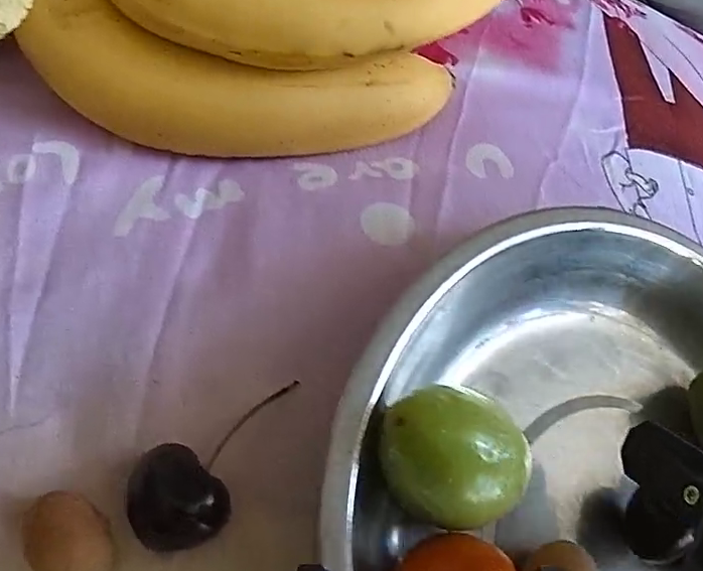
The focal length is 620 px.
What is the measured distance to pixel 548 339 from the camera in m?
0.219

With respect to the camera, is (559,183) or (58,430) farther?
(559,183)

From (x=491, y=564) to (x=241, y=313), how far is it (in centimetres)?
10.6

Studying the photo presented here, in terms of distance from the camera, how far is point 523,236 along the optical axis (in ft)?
0.637

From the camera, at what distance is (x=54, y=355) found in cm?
16.9

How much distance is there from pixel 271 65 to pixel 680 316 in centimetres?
18.7

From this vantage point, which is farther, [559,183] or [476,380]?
[559,183]

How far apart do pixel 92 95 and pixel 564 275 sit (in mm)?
177

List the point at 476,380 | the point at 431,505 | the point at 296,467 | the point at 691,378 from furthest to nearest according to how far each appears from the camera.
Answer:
the point at 691,378 → the point at 476,380 → the point at 296,467 → the point at 431,505

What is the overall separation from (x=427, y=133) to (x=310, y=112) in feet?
0.189

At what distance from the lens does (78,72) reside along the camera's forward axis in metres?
0.181

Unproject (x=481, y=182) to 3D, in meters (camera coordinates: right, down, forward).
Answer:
(0.051, -0.042, 0.241)

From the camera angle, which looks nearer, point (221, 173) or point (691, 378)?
point (221, 173)

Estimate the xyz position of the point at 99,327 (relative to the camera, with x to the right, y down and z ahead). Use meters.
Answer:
(-0.076, 0.010, 0.176)

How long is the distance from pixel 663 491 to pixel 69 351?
0.182 meters

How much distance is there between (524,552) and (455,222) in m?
0.120

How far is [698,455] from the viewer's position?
154 mm

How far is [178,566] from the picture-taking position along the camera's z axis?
15.3 cm

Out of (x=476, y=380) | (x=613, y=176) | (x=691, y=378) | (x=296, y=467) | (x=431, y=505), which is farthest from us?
(x=613, y=176)

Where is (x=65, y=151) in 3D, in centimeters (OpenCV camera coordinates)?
(-9.9, -5.0, 19.6)

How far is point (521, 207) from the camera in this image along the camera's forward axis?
237 millimetres

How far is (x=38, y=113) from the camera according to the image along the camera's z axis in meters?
0.198

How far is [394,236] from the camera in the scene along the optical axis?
8.46 inches
